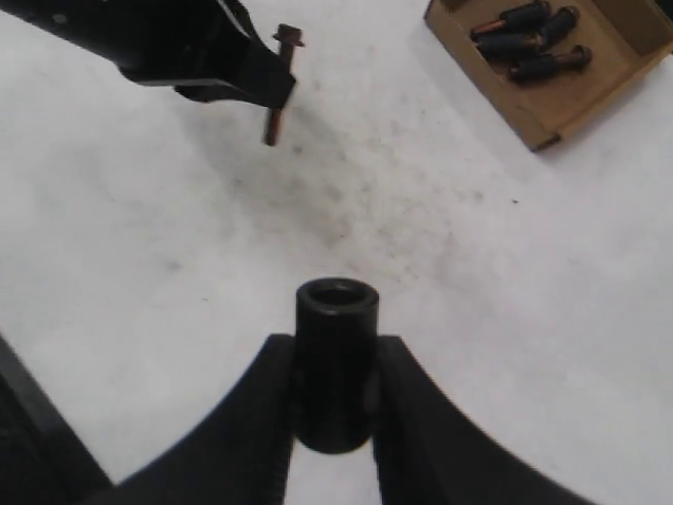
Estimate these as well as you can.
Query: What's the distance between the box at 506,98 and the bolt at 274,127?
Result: 20.2cm.
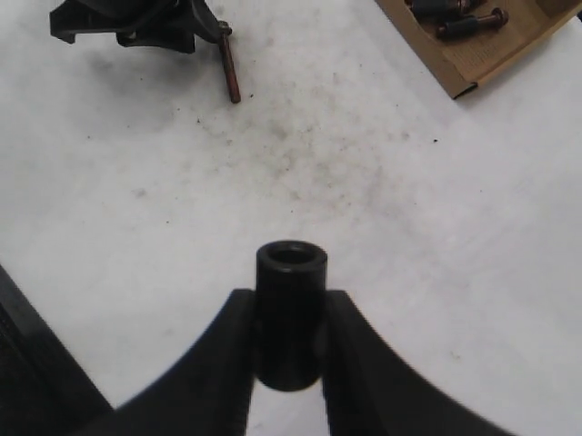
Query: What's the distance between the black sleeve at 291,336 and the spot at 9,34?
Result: 42.3cm.
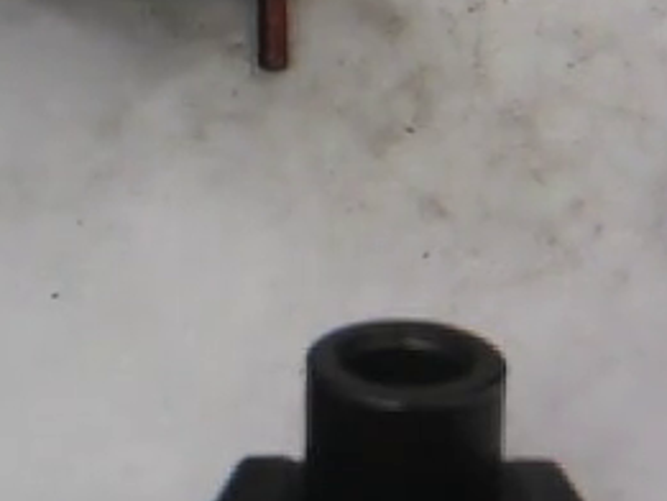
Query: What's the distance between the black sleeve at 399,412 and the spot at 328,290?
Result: 27.7cm.
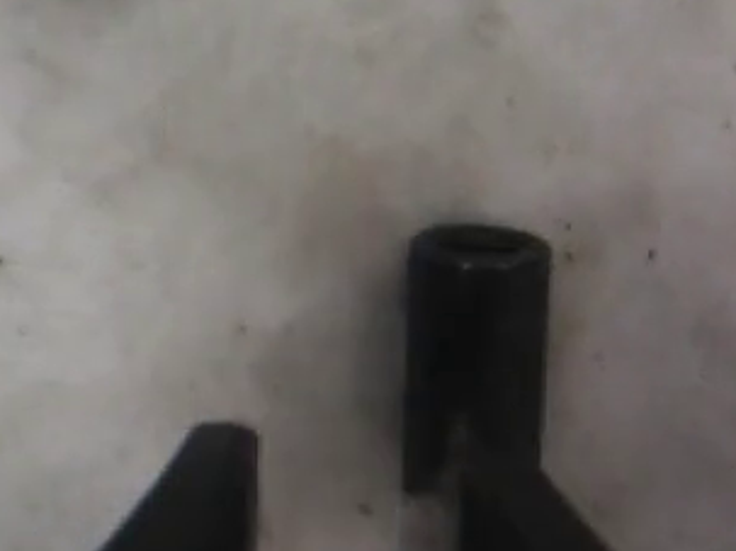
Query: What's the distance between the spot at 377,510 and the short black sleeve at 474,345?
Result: 3.3cm.
